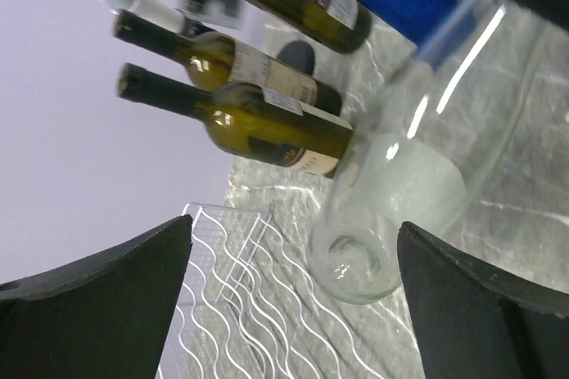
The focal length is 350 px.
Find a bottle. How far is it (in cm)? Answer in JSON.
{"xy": [267, 128], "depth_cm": 33.9}
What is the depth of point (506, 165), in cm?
33.0
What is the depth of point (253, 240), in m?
0.623
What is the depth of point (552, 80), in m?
0.312
